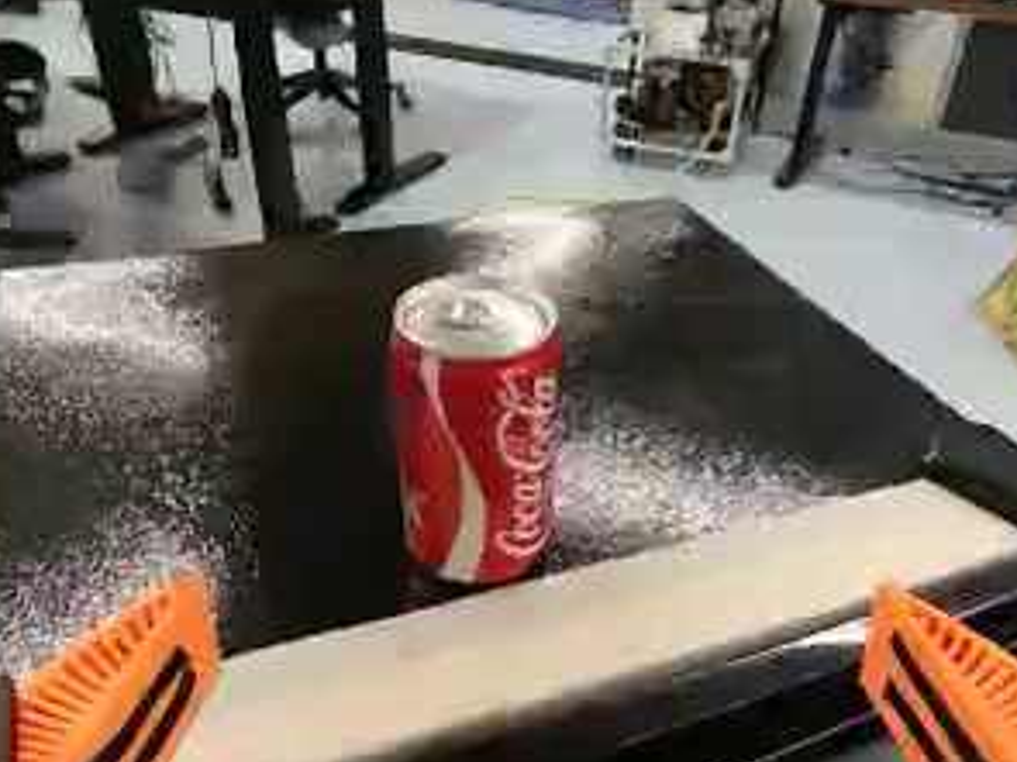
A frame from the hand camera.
Estimate the actual length of the can seen at (477, 436). Give it in inches. Return JSON. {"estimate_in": 4.6}
Is the can seen at (477, 436) small enough across to fit a 1 in opening? Return JSON. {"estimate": false}
